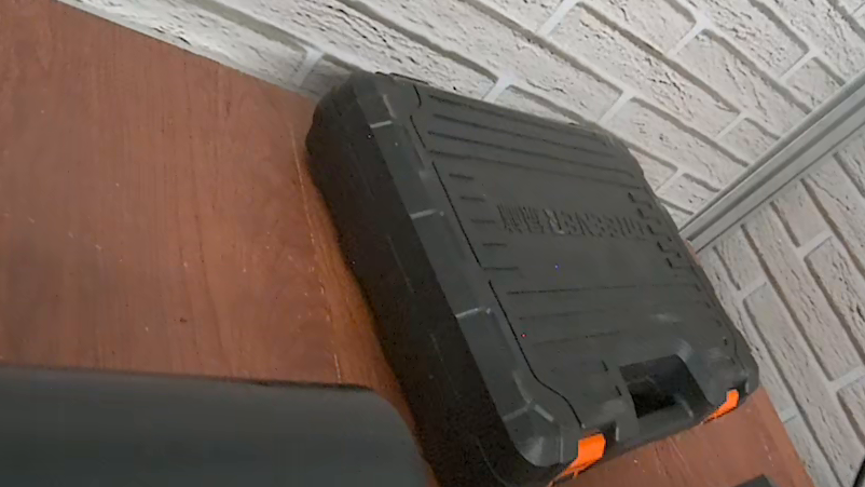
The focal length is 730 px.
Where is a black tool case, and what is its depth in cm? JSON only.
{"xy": [566, 348], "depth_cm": 45.3}
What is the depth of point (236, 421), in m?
0.159
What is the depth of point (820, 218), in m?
0.870
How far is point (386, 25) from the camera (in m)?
0.571
